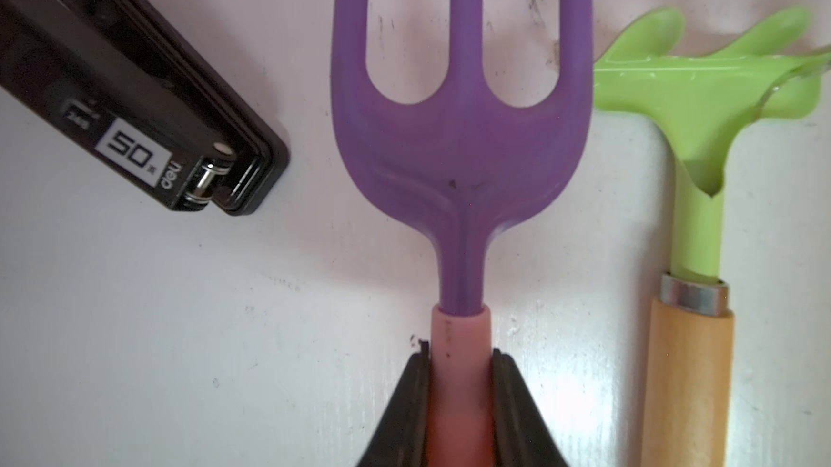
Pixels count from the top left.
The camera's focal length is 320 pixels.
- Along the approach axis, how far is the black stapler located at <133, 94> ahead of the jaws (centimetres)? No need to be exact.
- 4 centimetres
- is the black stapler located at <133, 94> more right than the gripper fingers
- no
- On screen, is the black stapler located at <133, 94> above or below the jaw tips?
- above
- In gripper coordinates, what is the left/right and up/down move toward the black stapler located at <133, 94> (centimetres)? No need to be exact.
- left 10 centimetres, then up 7 centimetres
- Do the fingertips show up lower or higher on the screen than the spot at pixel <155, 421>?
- higher
